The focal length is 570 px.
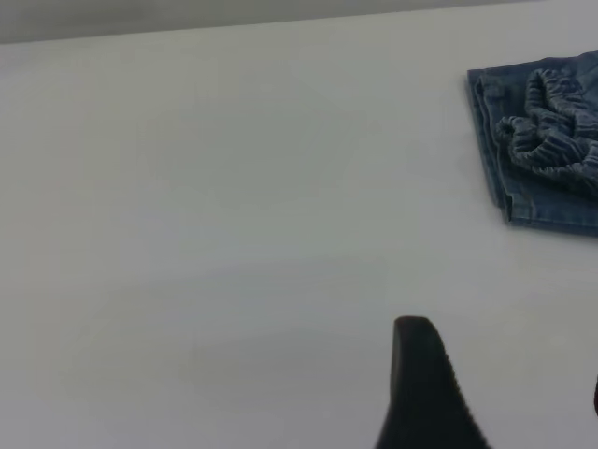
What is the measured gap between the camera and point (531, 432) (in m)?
0.42

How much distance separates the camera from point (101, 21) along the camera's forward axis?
713mm

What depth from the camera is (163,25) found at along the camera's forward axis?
0.74 metres

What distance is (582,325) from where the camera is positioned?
46.9 centimetres

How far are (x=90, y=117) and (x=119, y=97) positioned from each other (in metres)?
0.04

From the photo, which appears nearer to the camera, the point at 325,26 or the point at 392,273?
the point at 392,273

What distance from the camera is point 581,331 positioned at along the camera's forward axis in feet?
1.53

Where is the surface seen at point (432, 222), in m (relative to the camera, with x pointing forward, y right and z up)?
(0.532, 0.118, 0.008)

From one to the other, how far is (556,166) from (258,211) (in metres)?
0.28

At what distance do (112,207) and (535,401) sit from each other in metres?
0.41

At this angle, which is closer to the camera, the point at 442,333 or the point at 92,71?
the point at 442,333

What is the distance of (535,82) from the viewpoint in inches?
23.47

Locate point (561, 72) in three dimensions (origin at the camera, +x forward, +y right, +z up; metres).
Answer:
(0.616, 0.272, 0.169)

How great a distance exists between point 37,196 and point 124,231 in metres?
0.10

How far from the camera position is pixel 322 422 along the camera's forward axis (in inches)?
16.87

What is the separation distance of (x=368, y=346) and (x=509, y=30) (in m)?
0.44

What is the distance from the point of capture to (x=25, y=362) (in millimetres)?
461

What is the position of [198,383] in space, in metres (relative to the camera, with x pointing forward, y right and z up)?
(0.448, -0.083, -0.119)

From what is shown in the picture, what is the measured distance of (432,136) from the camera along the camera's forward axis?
1.943 feet

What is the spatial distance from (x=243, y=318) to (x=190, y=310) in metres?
0.05
